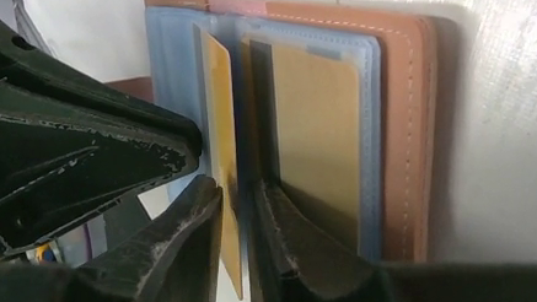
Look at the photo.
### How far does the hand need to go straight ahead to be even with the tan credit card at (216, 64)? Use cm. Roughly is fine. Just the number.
3

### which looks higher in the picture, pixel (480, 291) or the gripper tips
The gripper tips

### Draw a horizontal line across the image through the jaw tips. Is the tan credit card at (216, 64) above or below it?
Above

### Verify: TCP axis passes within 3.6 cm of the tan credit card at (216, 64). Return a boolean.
True

